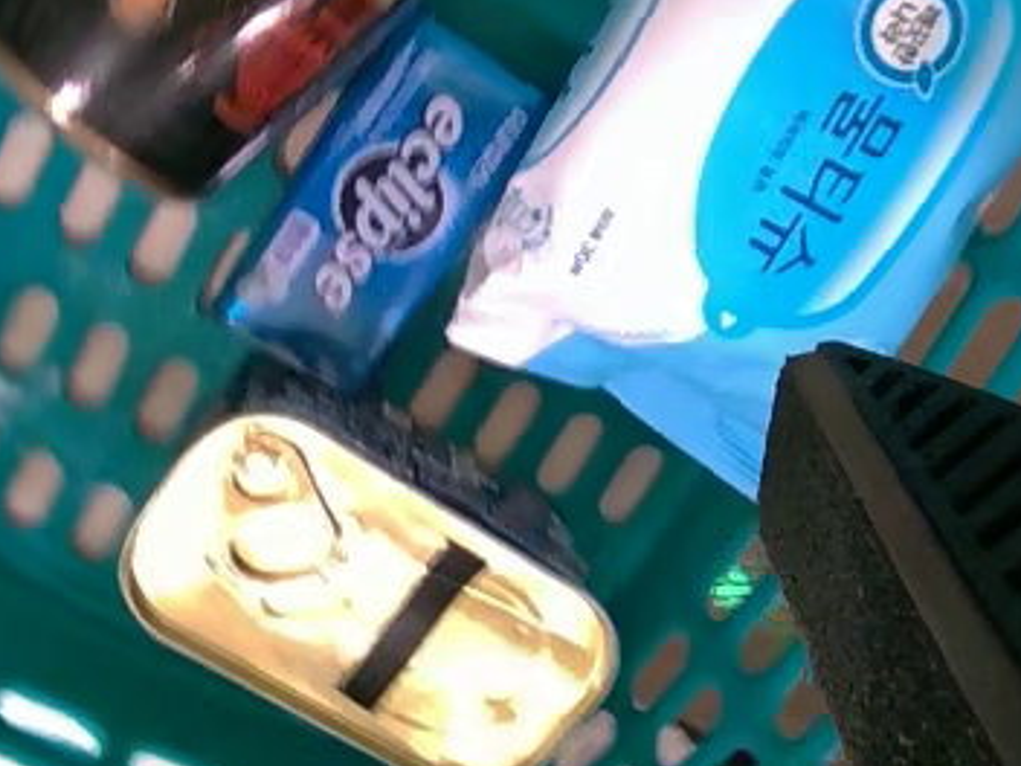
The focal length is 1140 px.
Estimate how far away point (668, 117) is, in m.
0.204
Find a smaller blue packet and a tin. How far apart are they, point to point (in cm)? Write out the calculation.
Smaller blue packet: pixel (424, 137), depth: about 22.9 cm
Tin: pixel (430, 631), depth: about 23.2 cm
Gap in the image plane: about 10.1 cm
Depth gap = 23.2 - 22.9 = 0.3 cm
Distance = sqrt(gap in the image plane^2 + depth gap^2) = sqrt(10.1^2 + 0.3^2) = 10.1 cm
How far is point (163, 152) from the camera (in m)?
0.193
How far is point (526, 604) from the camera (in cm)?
23.0
